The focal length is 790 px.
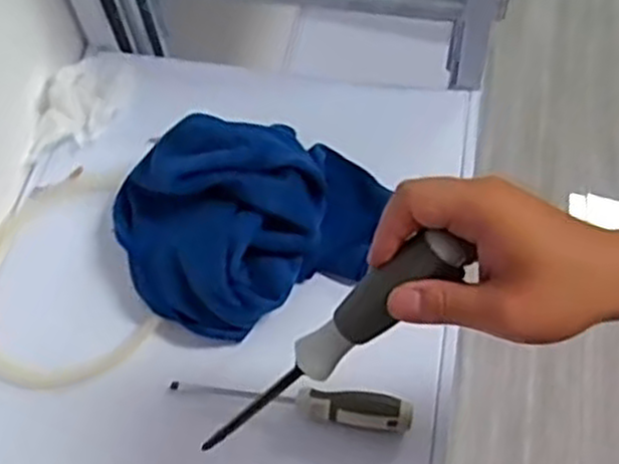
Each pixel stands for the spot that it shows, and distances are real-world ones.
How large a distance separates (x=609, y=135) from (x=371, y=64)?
124.0cm

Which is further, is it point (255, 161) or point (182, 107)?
point (182, 107)

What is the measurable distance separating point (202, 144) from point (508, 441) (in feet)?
3.48

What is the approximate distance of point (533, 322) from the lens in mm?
387

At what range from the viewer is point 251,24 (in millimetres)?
1143

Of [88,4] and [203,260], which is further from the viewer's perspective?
[88,4]

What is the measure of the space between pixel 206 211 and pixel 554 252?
0.34 m

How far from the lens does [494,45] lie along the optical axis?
2.01 metres

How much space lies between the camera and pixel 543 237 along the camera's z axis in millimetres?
392

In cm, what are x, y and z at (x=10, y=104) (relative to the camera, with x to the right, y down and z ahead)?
(-27.3, -11.7, 74.6)

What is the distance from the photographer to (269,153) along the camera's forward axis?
2.111 feet

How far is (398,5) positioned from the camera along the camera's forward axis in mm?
744

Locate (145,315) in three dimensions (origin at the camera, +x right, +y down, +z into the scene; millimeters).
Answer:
(-136, 70, 676)

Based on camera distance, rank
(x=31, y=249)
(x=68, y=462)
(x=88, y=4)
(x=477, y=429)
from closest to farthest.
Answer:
1. (x=68, y=462)
2. (x=31, y=249)
3. (x=88, y=4)
4. (x=477, y=429)

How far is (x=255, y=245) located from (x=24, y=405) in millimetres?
217

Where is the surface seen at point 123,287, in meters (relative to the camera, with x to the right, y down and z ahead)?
(-0.158, 0.047, 0.693)

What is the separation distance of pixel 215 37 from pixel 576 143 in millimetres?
1361

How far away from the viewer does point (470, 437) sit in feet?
4.90

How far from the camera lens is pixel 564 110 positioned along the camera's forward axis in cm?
212.6

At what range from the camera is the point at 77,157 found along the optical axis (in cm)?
77.2

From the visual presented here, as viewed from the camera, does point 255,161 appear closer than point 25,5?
Yes

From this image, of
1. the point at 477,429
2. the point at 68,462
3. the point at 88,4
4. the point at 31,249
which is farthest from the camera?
the point at 477,429

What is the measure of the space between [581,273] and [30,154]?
1.812 ft
